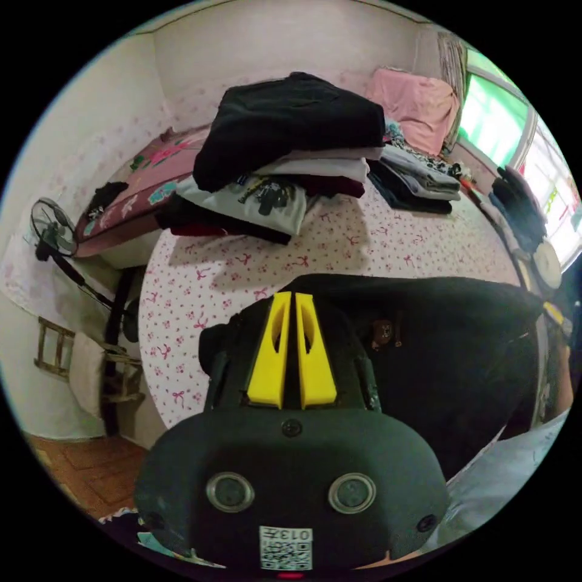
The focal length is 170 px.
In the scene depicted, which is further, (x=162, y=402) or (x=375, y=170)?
(x=375, y=170)

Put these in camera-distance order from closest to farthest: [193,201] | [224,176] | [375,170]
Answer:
[224,176], [193,201], [375,170]

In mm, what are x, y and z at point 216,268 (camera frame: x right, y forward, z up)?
(-163, 334, 56)

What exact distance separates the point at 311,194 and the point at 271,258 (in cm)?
21.8

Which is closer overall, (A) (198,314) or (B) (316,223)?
(A) (198,314)

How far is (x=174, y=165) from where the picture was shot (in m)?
0.766

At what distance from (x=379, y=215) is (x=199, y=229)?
450 mm

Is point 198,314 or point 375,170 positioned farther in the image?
point 375,170

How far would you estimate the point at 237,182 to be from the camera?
26.7 centimetres

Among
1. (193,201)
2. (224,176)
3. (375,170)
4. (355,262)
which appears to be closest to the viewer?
(224,176)

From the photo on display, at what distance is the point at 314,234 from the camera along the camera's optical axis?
36.8 cm

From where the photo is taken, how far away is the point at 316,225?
0.380 meters

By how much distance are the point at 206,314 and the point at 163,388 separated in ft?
0.563

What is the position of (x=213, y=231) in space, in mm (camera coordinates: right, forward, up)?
(-175, 335, 138)

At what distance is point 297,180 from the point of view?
32.5 cm

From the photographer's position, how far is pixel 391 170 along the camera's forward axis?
1.327ft

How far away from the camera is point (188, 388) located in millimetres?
238

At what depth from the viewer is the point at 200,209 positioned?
273 mm

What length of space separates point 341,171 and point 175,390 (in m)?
0.513

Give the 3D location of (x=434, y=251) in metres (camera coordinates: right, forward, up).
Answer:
(0.379, 0.355, 0.115)

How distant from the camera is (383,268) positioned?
33.2 cm

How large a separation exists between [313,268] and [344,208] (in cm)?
21.5

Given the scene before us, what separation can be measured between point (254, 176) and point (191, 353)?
1.161 ft
